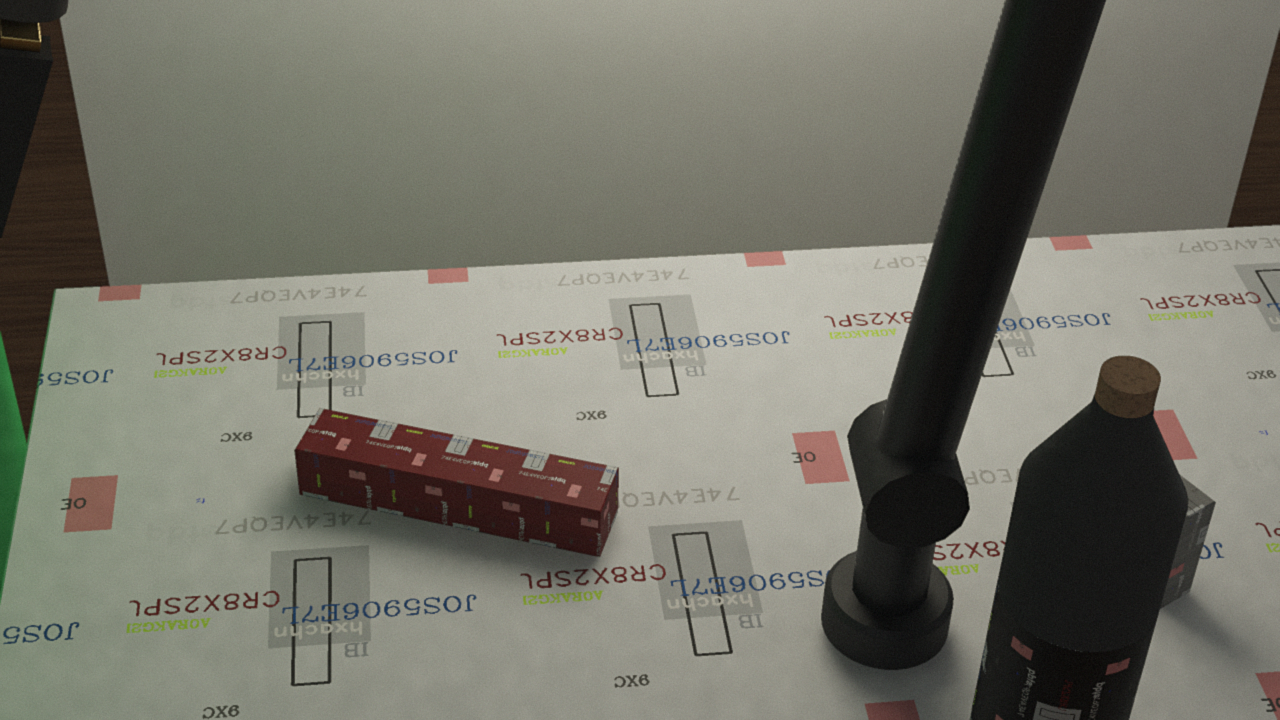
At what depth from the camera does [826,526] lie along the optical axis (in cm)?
133.4

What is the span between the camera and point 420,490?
131.1cm

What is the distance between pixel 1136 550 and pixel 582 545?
42.2cm

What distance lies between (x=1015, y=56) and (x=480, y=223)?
36.94 inches

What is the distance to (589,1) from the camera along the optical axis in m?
1.72

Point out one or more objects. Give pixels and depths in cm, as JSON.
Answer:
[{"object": "box", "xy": [458, 481], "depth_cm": 129.7}]

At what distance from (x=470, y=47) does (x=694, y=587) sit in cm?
64.3

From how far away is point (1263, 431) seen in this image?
1.42 meters

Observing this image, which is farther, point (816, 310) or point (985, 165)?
point (816, 310)

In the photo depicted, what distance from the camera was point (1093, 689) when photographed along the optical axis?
1064mm

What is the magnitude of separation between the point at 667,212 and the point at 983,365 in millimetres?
792

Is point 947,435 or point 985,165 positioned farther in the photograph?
point 947,435

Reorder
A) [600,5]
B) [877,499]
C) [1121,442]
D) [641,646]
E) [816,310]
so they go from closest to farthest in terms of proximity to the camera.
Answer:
1. [1121,442]
2. [877,499]
3. [641,646]
4. [816,310]
5. [600,5]

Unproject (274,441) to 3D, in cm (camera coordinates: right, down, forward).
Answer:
(-25.8, 5.8, 138.7)

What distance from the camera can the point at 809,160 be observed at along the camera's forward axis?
72.97 inches

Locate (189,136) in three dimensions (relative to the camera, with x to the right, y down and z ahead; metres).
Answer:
(-0.403, -0.200, 1.756)

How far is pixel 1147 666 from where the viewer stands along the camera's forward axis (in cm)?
124.4

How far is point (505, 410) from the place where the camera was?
1419 millimetres
